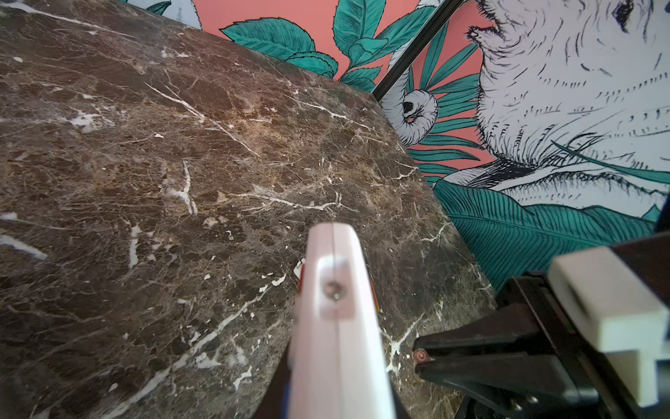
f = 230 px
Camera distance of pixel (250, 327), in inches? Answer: 9.5 in
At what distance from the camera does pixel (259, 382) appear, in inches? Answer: 8.8 in
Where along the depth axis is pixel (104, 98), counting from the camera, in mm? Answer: 273 mm
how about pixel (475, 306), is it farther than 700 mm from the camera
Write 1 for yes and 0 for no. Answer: 0
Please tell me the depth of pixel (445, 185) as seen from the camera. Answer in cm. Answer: 73.2 cm
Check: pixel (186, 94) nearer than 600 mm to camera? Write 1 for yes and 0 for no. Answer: 1
